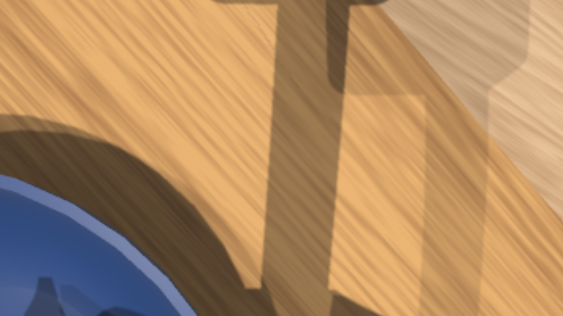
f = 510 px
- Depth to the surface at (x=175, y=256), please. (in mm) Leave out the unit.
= 154
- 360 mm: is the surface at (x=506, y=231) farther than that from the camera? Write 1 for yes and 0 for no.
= 0
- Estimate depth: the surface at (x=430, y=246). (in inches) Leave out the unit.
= 6.1
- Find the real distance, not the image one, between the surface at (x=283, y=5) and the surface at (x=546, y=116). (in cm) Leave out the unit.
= 7.8
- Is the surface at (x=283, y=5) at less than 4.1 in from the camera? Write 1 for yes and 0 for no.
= 0
